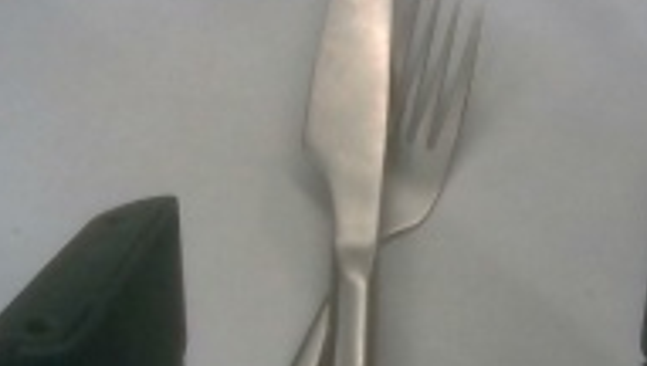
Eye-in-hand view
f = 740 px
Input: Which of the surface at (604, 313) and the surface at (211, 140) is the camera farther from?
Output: The surface at (211, 140)
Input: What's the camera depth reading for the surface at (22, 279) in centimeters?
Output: 20 cm
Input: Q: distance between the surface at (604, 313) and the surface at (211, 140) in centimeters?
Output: 11 cm
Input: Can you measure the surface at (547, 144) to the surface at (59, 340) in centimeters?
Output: 15 cm
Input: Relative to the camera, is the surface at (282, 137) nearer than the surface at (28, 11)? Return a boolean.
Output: True
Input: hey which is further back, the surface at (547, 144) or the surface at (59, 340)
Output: The surface at (547, 144)
